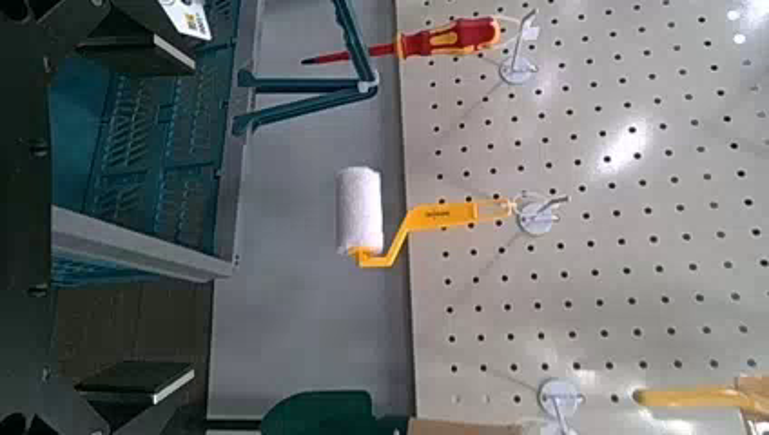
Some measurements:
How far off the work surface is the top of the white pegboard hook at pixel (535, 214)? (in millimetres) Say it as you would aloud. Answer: Forty-five millimetres
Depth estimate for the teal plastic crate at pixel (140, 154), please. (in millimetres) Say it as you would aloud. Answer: Three hundred thirty-eight millimetres
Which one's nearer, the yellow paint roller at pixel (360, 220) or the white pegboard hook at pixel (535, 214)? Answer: The yellow paint roller
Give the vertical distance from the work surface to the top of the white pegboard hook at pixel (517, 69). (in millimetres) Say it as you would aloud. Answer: Ninety-five millimetres
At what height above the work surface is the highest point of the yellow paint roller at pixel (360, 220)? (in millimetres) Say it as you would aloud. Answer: One hundred thirty-two millimetres
